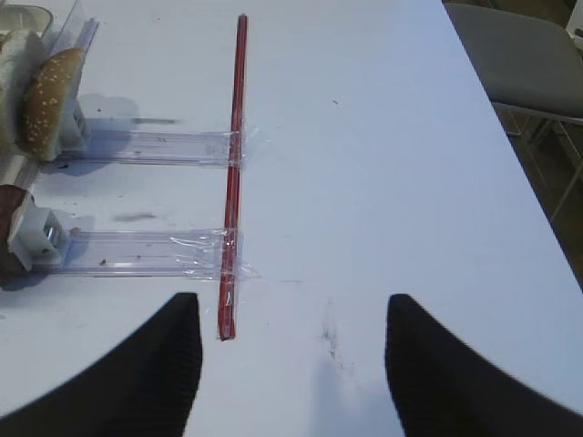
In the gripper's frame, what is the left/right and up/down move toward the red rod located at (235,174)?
left 4.6 centimeters, down 4.2 centimeters
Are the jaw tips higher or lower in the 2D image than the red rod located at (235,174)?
lower
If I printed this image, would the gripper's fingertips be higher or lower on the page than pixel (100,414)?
higher
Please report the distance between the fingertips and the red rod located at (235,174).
roughly 25.0 centimeters
